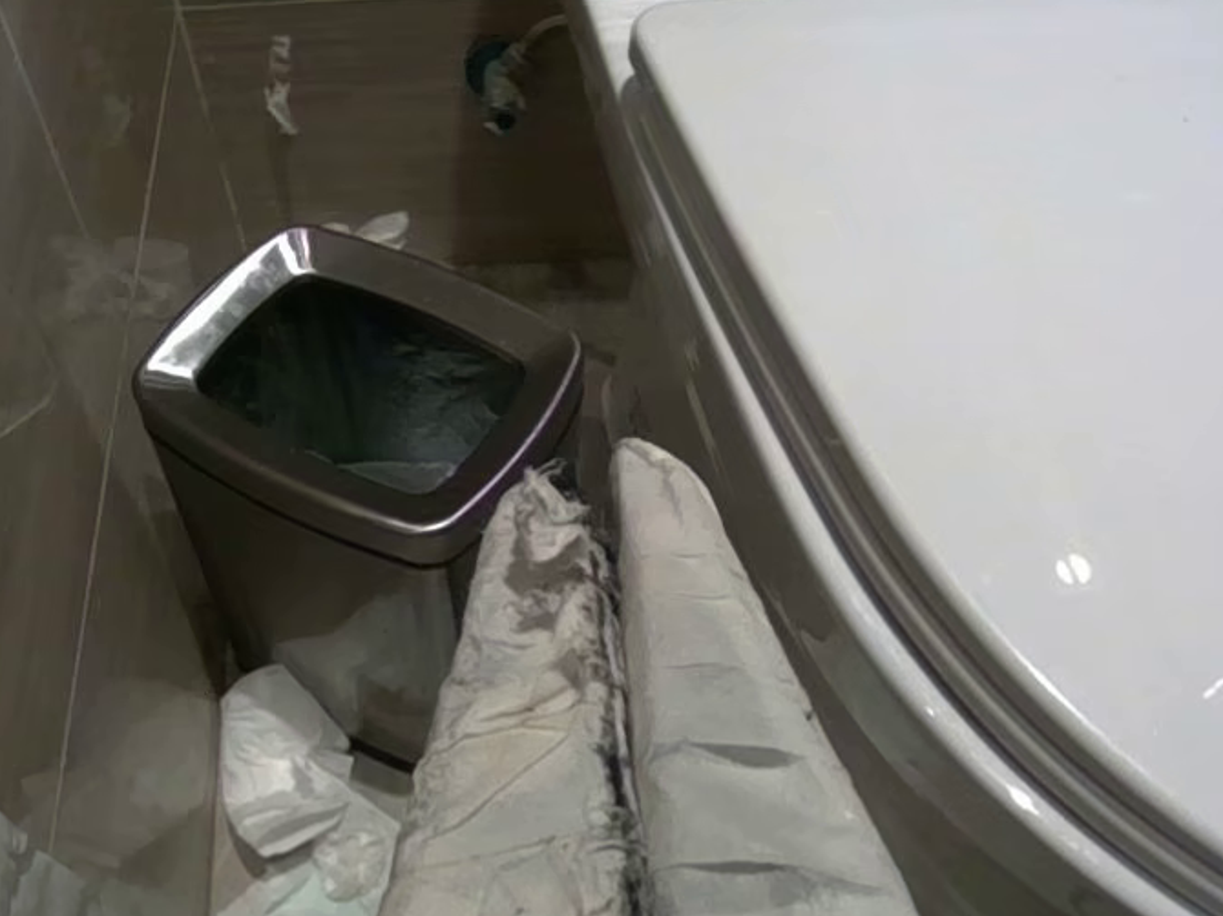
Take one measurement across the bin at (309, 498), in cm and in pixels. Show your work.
Physical size ≈ 27.7 cm
Edge pixels: (235, 650), (426, 262)
Apparent size = √((426 - 235)² + (650 - 262)²) = 432 px
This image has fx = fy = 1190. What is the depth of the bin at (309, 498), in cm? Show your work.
Depth = focal length · physical size / apparent size = 1190 · 27.7 / 432 = 76.3 cm
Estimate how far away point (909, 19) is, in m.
0.528
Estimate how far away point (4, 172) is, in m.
0.490
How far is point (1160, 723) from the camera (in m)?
0.346
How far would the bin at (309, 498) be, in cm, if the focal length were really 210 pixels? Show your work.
Depth = focal length · physical size / apparent size = 210 · 27.7 / 432 = 13.5 cm
